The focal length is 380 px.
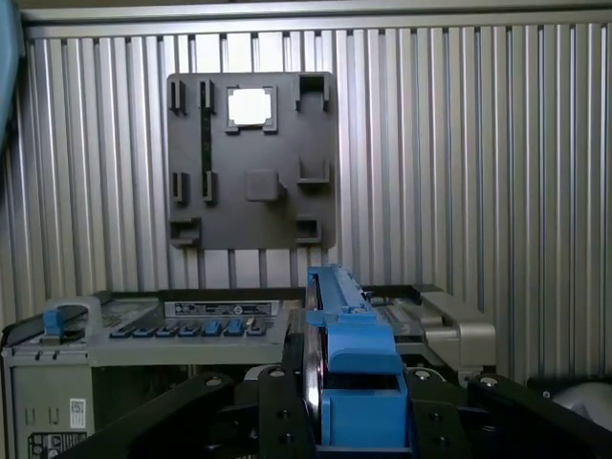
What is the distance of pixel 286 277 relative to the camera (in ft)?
1.574

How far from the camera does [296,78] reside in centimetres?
45.4

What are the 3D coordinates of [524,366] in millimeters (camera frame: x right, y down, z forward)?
(287, 173, 492)

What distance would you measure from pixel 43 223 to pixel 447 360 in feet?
1.616

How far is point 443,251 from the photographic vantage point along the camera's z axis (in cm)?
48.2

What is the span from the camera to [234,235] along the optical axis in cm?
47.4

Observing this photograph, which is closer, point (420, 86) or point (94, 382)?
point (94, 382)

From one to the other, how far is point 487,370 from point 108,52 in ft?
1.827

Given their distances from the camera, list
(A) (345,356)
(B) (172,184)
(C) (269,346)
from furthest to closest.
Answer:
(B) (172,184) → (C) (269,346) → (A) (345,356)

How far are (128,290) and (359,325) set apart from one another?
1.422ft

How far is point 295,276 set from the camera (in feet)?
1.575

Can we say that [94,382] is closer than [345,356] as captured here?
No

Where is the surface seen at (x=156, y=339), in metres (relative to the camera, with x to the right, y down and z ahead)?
(-0.130, 0.091, 0.327)

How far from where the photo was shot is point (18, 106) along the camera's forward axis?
47.6 centimetres

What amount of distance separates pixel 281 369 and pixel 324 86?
15.77 inches

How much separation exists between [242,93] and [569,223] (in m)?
0.445

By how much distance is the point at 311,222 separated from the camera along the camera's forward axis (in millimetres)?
451

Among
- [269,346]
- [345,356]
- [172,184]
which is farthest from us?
[172,184]

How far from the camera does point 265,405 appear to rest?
9.5cm

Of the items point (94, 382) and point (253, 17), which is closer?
point (94, 382)

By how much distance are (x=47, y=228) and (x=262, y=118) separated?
1.002 ft

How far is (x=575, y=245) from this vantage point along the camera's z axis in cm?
48.3

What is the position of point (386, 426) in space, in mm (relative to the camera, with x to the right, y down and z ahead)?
(22, 51, 100)
